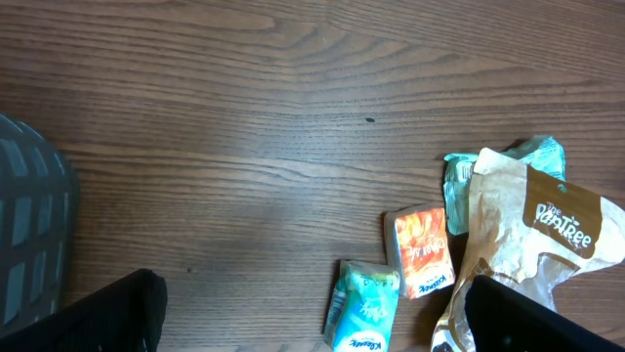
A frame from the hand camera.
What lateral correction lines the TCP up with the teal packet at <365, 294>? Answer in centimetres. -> right 4.3 cm
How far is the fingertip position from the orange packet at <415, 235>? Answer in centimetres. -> roughly 20.2 cm
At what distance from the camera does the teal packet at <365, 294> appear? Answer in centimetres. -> roughly 25.7 cm
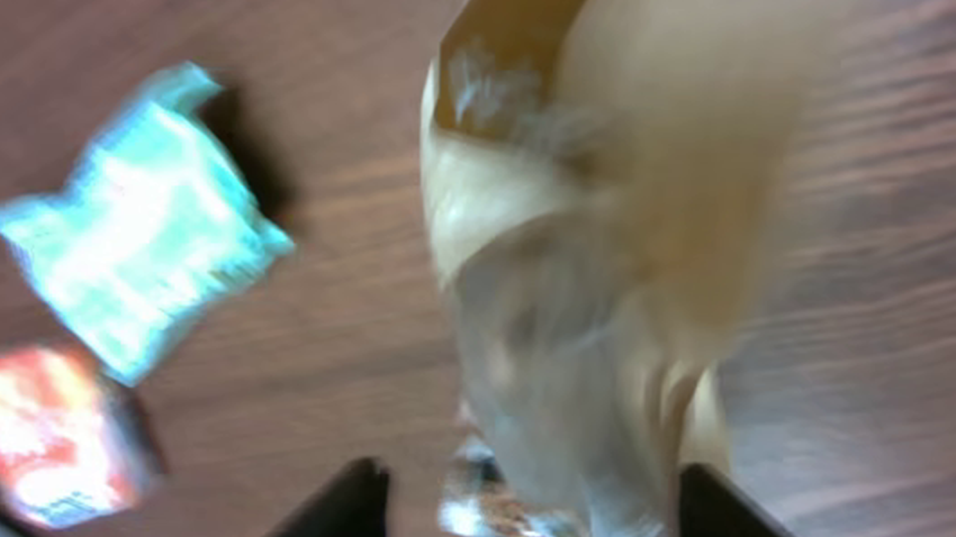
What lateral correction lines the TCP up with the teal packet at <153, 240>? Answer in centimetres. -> left 14.5 cm
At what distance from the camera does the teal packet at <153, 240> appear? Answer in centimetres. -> roughly 21.2 cm
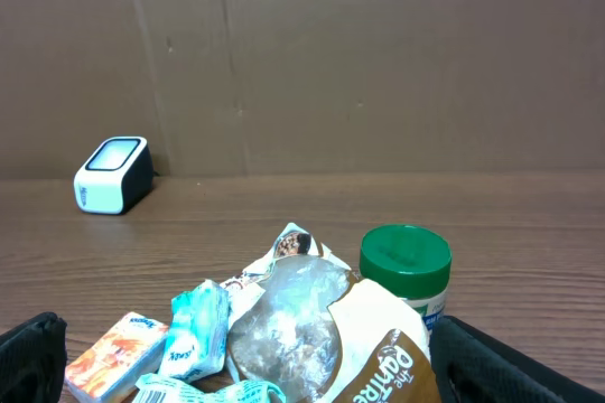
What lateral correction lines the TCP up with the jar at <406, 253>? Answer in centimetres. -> right 11.2 cm
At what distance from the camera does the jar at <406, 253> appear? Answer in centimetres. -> roughly 27.3 cm
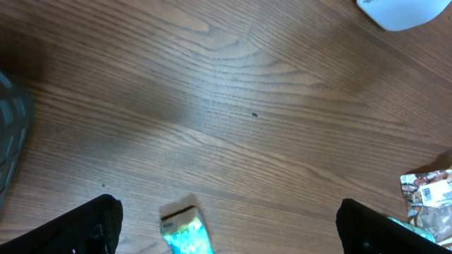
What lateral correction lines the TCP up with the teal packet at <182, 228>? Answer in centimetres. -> left 5.4 cm
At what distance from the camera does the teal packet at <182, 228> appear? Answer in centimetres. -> roughly 28.0 cm
